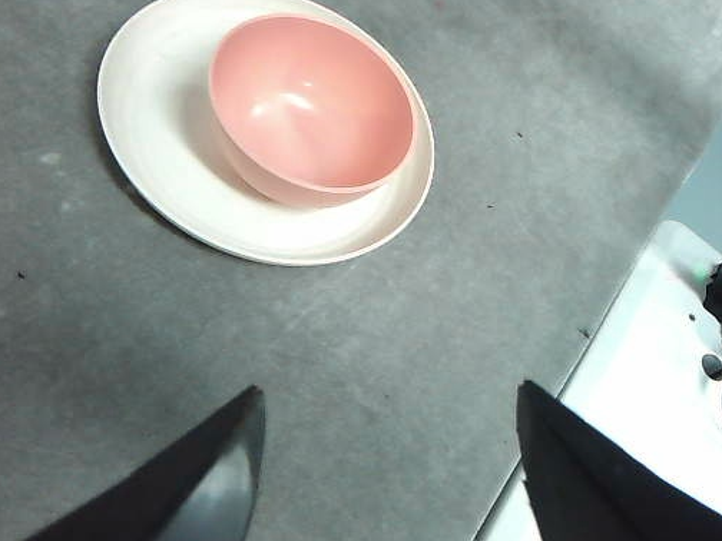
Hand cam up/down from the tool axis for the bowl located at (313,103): up
